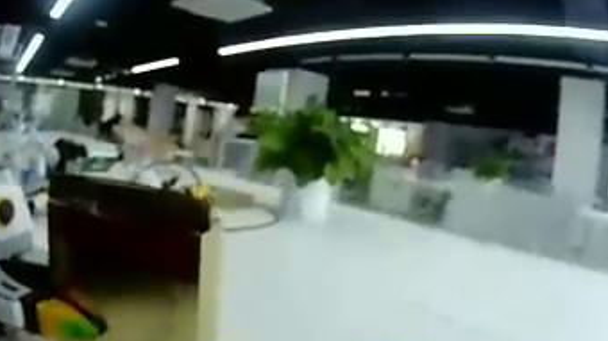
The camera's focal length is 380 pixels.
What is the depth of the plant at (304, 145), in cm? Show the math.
Physical size ≈ 31.2 cm
Opposite edges: (258, 148), (372, 141)
Size in pixels = √((372 - 258)² + (148 - 141)²) = 114 px
Distance = focal length × physical size / size in pixels = 380 × 31.2 / 114 = 104.0 cm
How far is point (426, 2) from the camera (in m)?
3.56
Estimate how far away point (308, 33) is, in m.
4.83
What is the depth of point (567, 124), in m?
4.50
